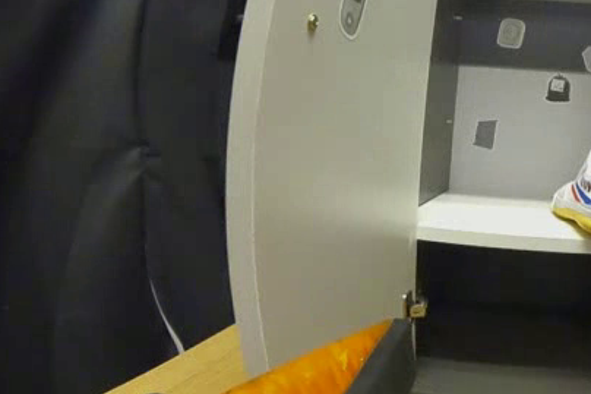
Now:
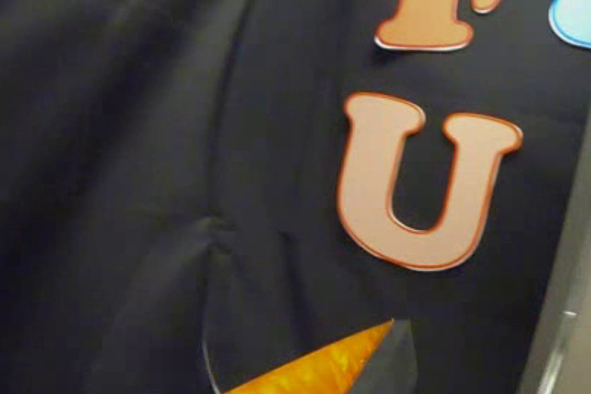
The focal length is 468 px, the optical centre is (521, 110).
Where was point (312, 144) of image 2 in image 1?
[220, 75]
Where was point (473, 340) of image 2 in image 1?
hidden
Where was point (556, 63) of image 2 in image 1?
out of view
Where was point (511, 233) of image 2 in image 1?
hidden
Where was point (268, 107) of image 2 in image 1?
[179, 42]
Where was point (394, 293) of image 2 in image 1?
hidden
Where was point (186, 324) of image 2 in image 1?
[130, 253]
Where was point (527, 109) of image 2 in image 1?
hidden
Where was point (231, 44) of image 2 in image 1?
out of view
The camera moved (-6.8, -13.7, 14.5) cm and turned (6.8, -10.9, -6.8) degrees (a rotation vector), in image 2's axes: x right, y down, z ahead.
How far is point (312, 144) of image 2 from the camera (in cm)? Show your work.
In image 1: (220, 75)
Lens distortion: too large to triangulate
Depth by eye ≈ 87.5 cm
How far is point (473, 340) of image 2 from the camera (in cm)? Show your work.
In image 1: hidden, so can't triangulate
Depth by eye ≈ 76.2 cm
